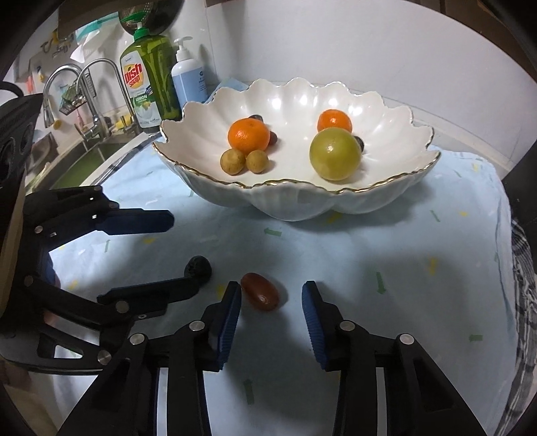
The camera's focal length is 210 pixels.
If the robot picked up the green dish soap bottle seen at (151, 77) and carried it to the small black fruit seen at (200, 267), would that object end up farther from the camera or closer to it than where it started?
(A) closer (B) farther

(A)

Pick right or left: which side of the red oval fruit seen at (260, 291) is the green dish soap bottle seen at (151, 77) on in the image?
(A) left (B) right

(A)

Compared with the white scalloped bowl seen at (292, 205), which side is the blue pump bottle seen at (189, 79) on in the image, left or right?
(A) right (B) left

(B)

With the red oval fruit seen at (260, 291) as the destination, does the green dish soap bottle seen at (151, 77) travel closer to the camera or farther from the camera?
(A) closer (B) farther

(A)

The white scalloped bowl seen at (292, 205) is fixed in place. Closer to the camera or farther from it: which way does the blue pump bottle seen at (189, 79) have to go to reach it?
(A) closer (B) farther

(A)

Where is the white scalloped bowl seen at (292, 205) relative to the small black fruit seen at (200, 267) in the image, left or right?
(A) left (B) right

(B)

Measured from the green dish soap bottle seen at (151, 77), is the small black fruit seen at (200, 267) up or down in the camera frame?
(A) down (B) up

(A)

